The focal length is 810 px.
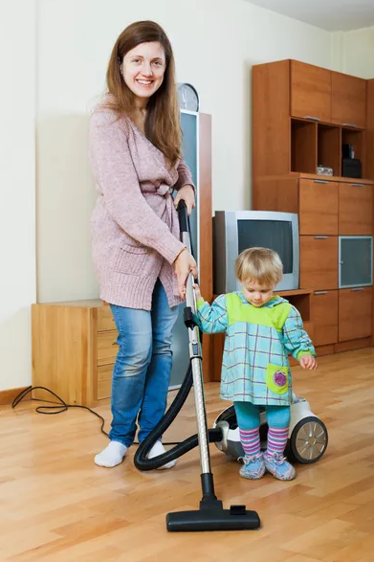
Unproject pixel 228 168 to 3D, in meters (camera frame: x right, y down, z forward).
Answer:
(0.27, -0.74, 5.35)

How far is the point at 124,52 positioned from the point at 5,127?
1.48 m

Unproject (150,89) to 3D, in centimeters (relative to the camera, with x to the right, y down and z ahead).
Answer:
(-11, -59, 249)

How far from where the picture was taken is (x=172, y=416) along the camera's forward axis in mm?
2539

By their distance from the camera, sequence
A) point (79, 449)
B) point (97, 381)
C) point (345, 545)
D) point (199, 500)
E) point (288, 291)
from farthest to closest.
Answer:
point (288, 291) → point (97, 381) → point (79, 449) → point (199, 500) → point (345, 545)

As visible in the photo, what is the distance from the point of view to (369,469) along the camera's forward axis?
265 centimetres

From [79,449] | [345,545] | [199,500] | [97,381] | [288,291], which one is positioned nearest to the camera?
[345,545]

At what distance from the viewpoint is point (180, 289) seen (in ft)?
7.75

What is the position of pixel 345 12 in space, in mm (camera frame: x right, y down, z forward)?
(1118, -1885, 5710)

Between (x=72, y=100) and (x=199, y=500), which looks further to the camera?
(x=72, y=100)

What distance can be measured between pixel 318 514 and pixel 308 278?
10.9ft

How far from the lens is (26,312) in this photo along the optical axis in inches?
156

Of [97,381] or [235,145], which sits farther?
[235,145]

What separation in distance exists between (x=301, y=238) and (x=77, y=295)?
68.7 inches

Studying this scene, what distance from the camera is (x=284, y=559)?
6.09 ft

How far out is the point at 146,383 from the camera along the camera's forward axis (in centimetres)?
270

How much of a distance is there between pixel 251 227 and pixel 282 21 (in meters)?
1.79

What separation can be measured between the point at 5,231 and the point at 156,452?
5.24ft

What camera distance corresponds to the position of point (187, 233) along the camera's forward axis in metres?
2.51

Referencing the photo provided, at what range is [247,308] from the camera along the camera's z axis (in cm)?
254

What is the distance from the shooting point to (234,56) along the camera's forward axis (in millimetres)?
5368

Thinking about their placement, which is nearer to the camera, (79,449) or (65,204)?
(79,449)

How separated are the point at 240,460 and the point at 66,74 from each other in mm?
2371
